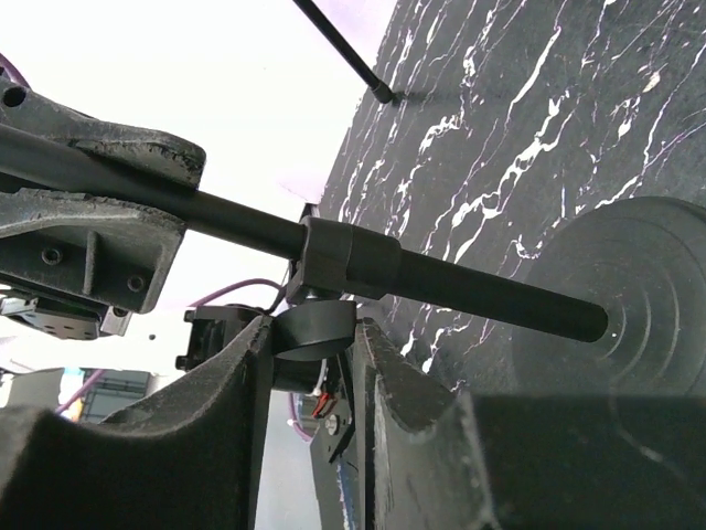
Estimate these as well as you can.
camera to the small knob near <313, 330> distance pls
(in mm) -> 135 millimeters.
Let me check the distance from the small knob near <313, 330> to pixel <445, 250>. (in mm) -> 236 millimeters.
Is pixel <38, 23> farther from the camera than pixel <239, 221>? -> Yes.
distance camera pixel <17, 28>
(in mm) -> 532 millimeters.
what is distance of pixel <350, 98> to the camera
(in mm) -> 648 millimeters.
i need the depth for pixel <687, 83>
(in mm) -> 205 millimeters.
